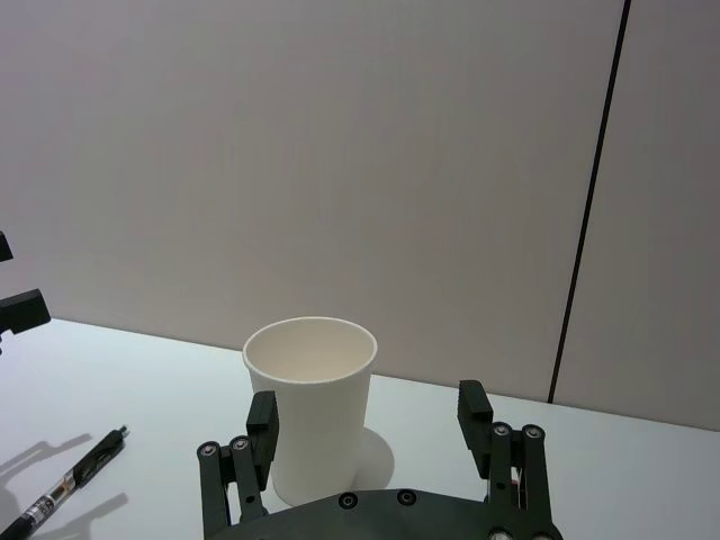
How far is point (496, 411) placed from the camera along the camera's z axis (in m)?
0.408

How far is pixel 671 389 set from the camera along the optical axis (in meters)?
0.379

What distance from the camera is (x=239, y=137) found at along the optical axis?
417mm

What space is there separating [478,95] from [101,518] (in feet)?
1.375

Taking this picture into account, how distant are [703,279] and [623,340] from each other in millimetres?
76

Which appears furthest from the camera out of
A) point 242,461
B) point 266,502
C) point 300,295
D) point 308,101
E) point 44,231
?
point 44,231

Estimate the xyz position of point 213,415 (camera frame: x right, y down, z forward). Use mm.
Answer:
(-132, 134, 405)

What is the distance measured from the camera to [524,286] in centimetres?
38.7

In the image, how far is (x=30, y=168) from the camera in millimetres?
498

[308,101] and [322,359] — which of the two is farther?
[308,101]

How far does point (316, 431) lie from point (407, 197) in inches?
8.40

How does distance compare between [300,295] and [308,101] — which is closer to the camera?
[308,101]

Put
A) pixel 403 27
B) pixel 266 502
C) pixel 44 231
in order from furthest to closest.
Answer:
pixel 44 231 > pixel 403 27 > pixel 266 502

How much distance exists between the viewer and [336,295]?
44.3 cm

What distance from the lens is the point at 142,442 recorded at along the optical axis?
373 mm

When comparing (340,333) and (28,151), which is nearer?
(340,333)

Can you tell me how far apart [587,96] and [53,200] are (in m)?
0.553

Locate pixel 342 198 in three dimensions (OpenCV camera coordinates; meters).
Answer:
(-0.014, -0.066, 0.408)

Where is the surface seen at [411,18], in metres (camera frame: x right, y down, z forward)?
(0.042, -0.197, 0.344)

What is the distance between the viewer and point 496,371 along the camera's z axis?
1.381 feet

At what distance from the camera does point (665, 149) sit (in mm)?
324

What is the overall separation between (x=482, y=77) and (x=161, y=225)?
1.149ft

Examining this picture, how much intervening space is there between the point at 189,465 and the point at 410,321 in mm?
227
